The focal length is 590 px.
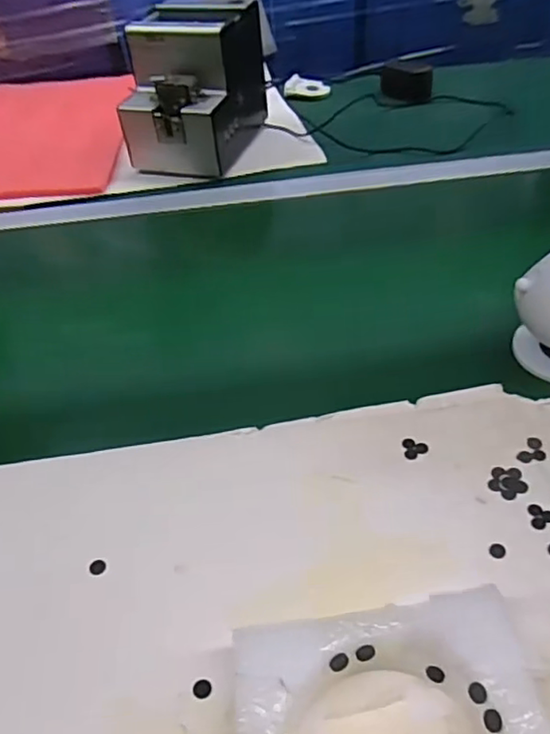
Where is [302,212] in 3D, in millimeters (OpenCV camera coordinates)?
(57, -296, 1208)

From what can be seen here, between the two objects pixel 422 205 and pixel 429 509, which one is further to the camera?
pixel 422 205

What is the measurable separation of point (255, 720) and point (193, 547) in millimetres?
136

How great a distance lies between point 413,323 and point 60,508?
0.942m

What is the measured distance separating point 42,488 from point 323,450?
0.201 m

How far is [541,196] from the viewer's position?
970 mm

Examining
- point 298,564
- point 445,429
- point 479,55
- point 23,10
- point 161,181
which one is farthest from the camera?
point 479,55

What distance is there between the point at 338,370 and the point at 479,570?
3.160 ft

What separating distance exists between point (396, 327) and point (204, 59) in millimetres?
656

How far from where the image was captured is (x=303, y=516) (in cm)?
38.7

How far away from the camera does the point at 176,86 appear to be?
2.441 ft

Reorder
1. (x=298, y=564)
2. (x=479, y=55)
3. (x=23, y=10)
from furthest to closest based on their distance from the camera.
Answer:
(x=479, y=55) > (x=23, y=10) > (x=298, y=564)

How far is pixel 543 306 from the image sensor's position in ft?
1.452

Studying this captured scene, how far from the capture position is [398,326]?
4.036 ft

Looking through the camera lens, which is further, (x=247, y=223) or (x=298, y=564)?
(x=247, y=223)

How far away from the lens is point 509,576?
345 millimetres

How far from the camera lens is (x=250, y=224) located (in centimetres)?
123.8

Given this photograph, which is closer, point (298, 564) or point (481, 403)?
point (298, 564)

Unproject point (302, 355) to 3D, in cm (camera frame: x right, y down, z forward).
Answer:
(6.3, -2.0, 131.4)

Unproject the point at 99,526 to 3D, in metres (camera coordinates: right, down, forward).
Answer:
(-0.118, 0.109, 0.390)

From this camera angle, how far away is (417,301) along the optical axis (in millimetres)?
1199

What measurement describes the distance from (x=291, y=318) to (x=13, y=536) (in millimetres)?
960

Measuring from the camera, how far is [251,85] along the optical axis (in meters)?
0.849
